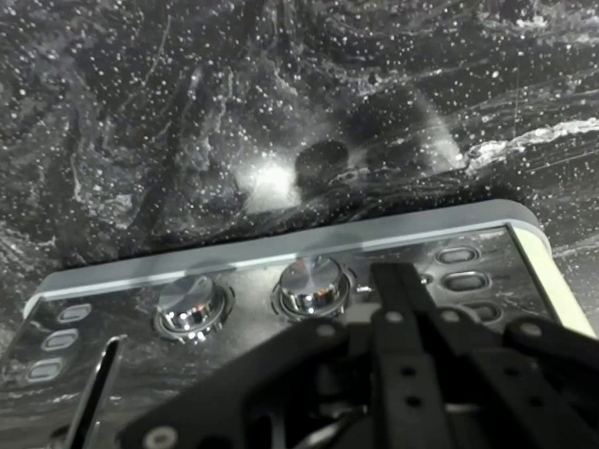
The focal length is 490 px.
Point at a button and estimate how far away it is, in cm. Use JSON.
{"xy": [61, 338], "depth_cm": 23.1}
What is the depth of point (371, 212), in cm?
25.6
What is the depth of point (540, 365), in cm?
11.3
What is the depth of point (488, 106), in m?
0.221
